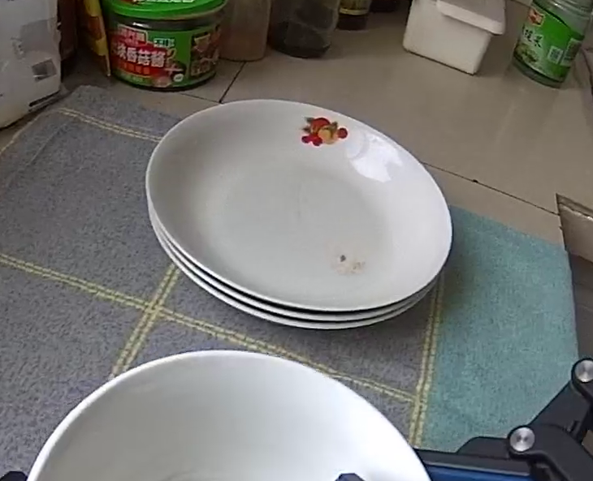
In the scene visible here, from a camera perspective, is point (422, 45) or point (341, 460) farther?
point (422, 45)

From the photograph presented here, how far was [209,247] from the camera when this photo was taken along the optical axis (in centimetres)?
34.5

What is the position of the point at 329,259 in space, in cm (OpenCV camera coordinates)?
(2.0, 1.1, 36.0)

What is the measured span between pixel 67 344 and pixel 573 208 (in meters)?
0.441

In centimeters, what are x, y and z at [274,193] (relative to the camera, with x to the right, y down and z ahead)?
(-1.3, -3.0, 39.1)

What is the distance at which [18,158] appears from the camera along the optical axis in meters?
0.397

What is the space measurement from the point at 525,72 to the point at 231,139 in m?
0.450

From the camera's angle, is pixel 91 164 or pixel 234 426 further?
pixel 91 164

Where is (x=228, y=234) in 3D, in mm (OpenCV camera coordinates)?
(-40, -3, 358)

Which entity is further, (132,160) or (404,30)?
(404,30)

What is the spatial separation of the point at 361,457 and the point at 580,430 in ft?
0.207

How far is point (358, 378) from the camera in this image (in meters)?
0.325

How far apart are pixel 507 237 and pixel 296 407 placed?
0.320 meters

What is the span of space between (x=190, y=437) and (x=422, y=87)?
1.659 ft

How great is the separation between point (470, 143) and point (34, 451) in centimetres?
43.8

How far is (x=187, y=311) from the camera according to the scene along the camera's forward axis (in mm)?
334

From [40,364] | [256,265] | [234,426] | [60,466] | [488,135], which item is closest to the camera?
[60,466]

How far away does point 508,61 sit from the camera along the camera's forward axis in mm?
700

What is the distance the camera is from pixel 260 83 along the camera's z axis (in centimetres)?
52.8

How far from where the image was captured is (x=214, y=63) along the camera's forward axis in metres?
0.507

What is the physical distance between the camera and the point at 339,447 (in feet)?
0.542

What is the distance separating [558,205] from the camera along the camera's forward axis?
514mm

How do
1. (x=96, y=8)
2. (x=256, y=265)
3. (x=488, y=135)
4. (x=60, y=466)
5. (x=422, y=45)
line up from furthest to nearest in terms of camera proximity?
(x=422, y=45) > (x=488, y=135) > (x=96, y=8) > (x=256, y=265) > (x=60, y=466)
